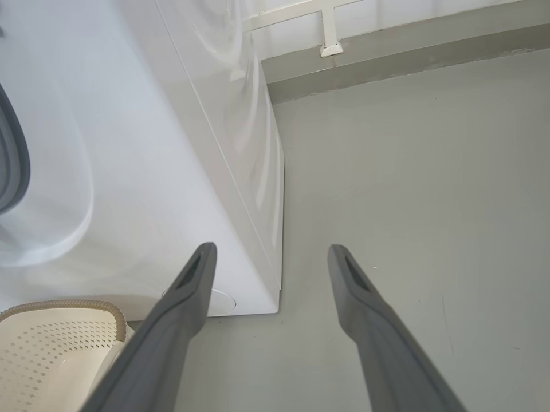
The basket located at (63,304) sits 39.6cm from the camera.
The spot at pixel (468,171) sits 52.5cm from the camera.
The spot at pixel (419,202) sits 50.9cm from the camera.
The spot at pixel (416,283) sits 41.6cm from the camera.
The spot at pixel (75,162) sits 23.6cm from the camera.
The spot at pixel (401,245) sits 46.3cm from the camera.
